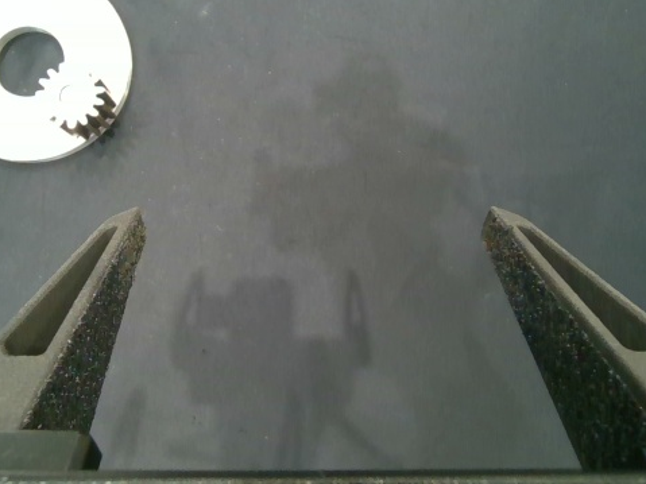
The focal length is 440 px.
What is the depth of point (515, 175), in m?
0.31
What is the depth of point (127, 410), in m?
0.29
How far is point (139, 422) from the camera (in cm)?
29.2
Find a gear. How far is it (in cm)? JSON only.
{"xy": [73, 93], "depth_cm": 28.5}
